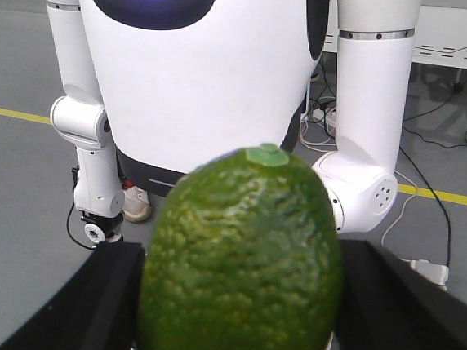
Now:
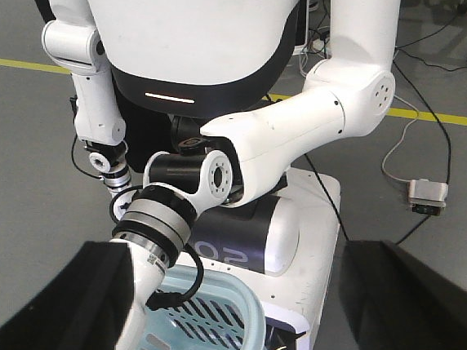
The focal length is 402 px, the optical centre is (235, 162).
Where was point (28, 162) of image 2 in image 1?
[21, 217]
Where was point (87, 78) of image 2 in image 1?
[91, 153]
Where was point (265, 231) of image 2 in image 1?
hidden
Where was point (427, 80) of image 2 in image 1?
[425, 156]
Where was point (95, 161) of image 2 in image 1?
[90, 232]
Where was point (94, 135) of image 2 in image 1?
[92, 206]
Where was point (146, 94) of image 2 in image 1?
[149, 179]
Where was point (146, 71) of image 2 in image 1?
[151, 159]
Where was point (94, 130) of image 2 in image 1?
[92, 202]
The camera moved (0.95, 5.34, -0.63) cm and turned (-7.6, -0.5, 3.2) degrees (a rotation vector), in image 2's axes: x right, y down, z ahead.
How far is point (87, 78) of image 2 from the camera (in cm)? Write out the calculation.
Same point in image 1: (91, 153)
Lens distortion: small
With the camera's turn undone = (91, 153) rotated by (7.6, 0.5, -3.2) degrees = (92, 107)
Parallax in y = 107 - 78 = 29 px
Pixels from centre = 107 - 162 = -55 px
Depth = (focal length * move down - pixels from centre * move ahead) / parallax = (402 * 5.34 - (-55) * (-0.63)) / 29 = (2146.68 - 34.65) / 29 = 2112.03 / 29 = 72.8 cm
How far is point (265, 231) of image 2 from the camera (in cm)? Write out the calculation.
Same point in image 1: hidden, so can't triangulate
Depth ~ 87.6 cm
